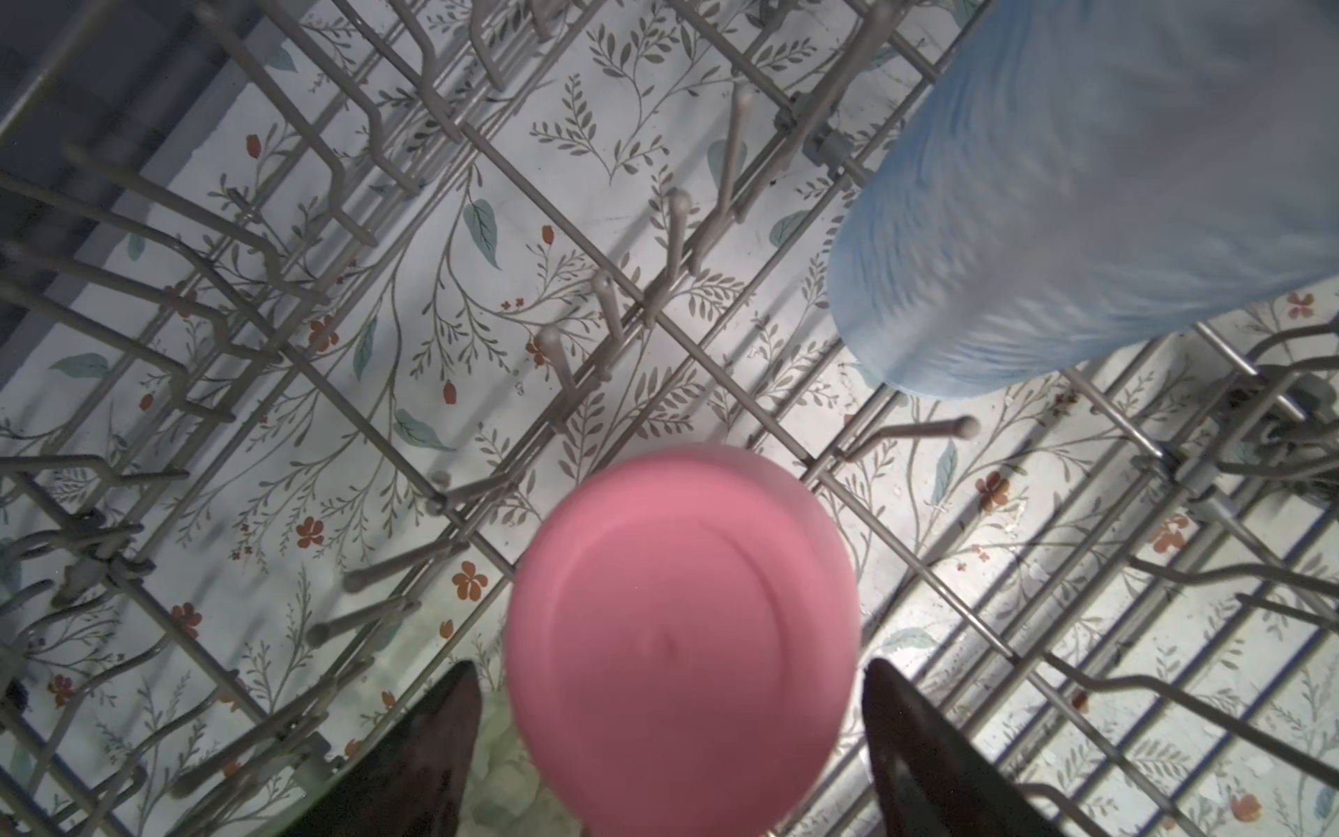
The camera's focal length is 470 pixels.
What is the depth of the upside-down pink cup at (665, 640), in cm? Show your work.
Actual size: about 6.0 cm
Edge pixels: (503, 640), (859, 640)
Apparent size = 859 - 503 = 356 px
Depth = focal length * actual size / apparent size = 470 * 6.0 / 356 = 7.9 cm
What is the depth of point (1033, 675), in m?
0.179
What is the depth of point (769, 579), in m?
0.074
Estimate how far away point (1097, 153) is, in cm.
6.7
